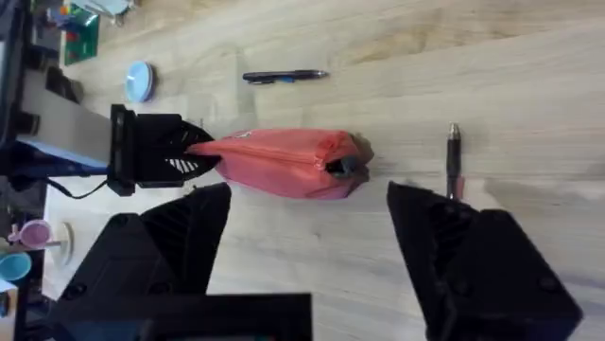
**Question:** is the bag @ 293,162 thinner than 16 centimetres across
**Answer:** yes

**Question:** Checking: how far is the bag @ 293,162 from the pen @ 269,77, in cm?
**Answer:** Approximately 17.7 centimetres.

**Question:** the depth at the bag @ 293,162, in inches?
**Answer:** It's about 14.5 inches away.

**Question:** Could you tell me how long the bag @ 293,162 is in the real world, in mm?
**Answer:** 191 millimetres end to end.

